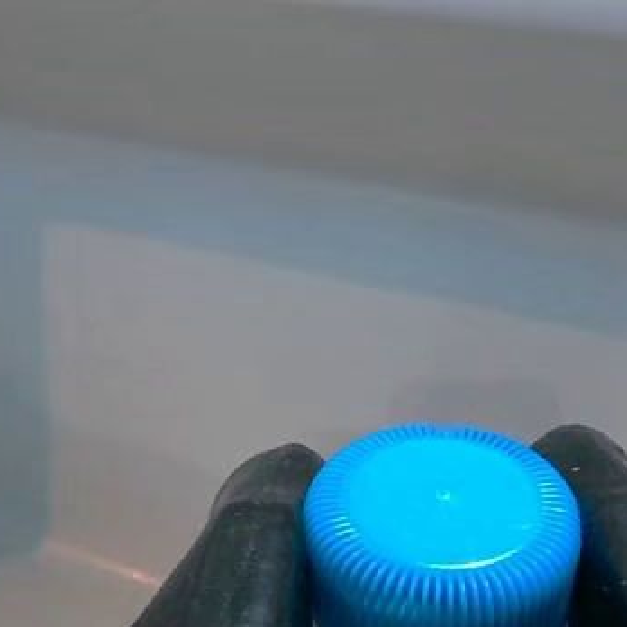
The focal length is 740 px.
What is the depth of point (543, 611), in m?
0.070
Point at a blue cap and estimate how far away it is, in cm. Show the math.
Location: (444, 532)
Endpoints: (312, 563), (575, 563)
Size in pixels = 575 − 312 = 263 px
Actual size ≈ 2.6 cm
Depth = focal length × actual size / size in pixels = 740 × 2.6 / 263 = 7.3 cm
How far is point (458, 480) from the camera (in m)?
0.080
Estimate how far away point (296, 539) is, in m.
0.074
